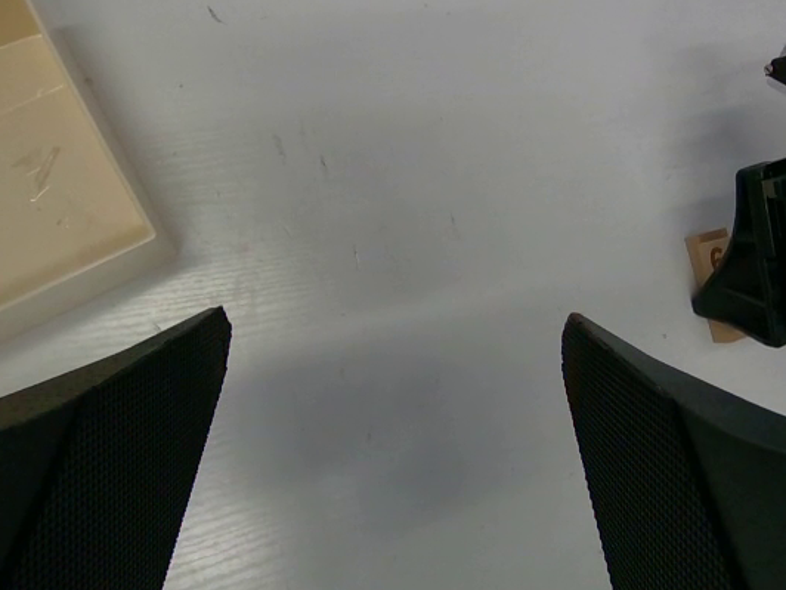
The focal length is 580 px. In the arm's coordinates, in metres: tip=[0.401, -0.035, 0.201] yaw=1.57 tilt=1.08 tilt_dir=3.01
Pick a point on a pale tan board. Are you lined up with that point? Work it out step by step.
Pale tan board: at (706, 247)
Spot straight below the gripper: (330, 340)
Offset right in the image: about 0.241 m
Offset up in the image: about 0.062 m
Image right, in the arm's axes = (cos(yaw), sin(yaw)) = (cos(1.57), sin(1.57)) = (0.001, 1.000)
Image up, in the arm's axes = (-sin(yaw), cos(yaw)) = (-1.000, 0.001)
Move = offset right * image right + offset up * image up = 0.241 * (0.001, 1.000) + 0.062 * (-1.000, 0.001) = (-0.062, 0.241) m
Goal = tip + move = (0.401, -0.035) + (-0.062, 0.241) = (0.339, 0.206) m
Distance to move = sqrt((-0.062)^2 + 0.241^2) = 0.249 m
Lined up (within 0.02 m)? 0.249 >= 0.02, so no
